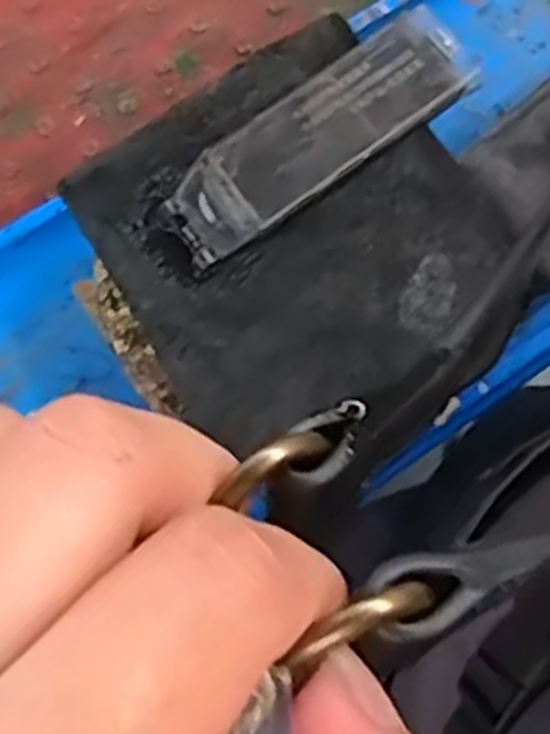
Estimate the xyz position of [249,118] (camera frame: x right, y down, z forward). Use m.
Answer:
(-0.012, -0.114, 0.422)

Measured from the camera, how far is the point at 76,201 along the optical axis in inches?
16.54

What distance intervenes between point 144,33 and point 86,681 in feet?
1.58

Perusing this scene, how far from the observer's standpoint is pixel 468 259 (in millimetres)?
408

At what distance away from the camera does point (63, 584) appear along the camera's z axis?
101 millimetres

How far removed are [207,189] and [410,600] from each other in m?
0.31

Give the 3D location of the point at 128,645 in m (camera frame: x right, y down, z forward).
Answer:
(-0.014, 0.026, 0.100)

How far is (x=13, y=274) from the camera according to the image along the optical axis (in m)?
0.49

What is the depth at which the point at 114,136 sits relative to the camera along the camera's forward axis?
1.680ft

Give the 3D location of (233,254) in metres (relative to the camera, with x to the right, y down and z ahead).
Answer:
(-0.018, -0.049, 0.405)

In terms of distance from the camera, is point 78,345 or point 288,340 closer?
point 288,340

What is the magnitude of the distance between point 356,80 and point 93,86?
0.19 metres

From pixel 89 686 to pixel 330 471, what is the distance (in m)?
0.04

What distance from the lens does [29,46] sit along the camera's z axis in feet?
1.73

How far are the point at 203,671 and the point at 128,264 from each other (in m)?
0.33

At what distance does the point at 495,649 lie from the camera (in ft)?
1.13

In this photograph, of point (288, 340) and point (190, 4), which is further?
point (190, 4)

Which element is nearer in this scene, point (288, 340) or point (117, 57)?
point (288, 340)

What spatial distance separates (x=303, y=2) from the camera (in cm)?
51.6

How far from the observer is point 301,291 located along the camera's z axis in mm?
406

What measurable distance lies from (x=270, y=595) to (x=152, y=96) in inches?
17.69
